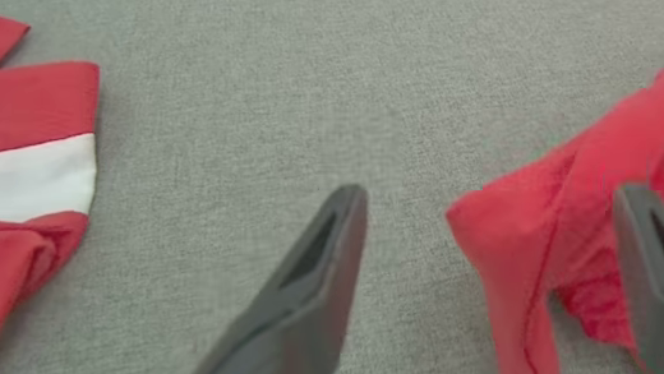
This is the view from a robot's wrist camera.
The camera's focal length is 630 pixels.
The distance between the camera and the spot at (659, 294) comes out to 7.3 centimetres.
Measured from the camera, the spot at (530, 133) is 24.2 centimetres away.
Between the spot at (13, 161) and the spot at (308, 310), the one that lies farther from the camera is the spot at (13, 161).
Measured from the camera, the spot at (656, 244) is 7.9 centimetres away.
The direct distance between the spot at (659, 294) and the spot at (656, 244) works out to 0.9 centimetres.
